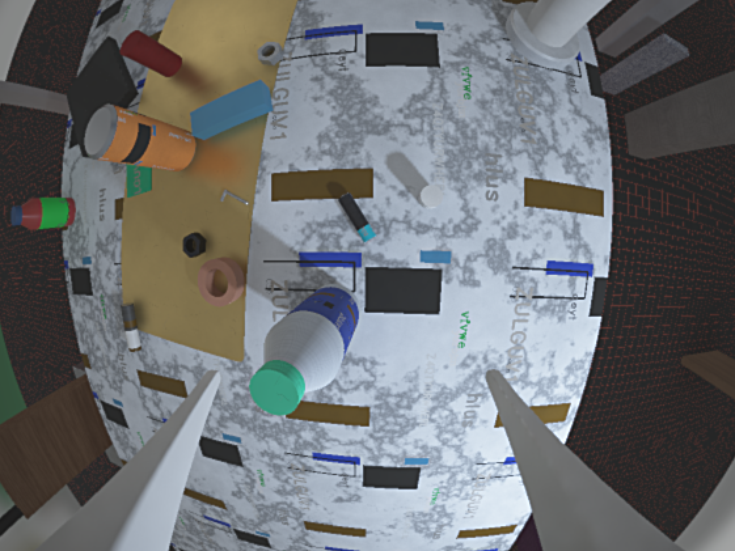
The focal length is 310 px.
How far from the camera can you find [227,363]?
34.8cm

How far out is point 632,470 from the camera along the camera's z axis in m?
1.24

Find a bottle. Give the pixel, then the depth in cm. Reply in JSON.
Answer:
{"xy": [305, 348], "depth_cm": 18.1}

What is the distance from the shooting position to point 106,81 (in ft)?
0.91

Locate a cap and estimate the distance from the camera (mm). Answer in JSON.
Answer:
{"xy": [430, 196], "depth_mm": 263}

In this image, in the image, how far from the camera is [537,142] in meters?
0.27

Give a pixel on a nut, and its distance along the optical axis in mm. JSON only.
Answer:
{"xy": [189, 245], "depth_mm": 318}

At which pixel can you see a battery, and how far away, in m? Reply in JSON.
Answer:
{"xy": [357, 217], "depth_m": 0.289}

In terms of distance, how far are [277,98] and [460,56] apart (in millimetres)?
205

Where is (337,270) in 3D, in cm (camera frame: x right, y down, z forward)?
(-3.1, -0.5, 31.4)

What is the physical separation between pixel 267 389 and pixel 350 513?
1.260ft

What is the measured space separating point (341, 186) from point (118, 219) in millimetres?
333

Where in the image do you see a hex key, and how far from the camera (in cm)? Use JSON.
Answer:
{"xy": [233, 195], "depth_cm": 30.6}

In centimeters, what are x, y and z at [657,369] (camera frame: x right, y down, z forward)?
(165.7, 50.4, 112.0)

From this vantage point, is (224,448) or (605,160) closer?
(605,160)

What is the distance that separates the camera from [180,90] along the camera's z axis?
293mm

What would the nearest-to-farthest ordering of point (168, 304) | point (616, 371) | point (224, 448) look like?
point (168, 304)
point (224, 448)
point (616, 371)

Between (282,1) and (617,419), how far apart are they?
2.13m

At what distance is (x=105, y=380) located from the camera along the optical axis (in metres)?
0.39

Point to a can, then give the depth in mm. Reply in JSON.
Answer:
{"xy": [138, 140], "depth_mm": 209}

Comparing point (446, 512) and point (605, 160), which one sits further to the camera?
point (446, 512)

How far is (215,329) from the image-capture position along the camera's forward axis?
33.9 cm

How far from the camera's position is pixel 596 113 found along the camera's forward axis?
0.830 ft
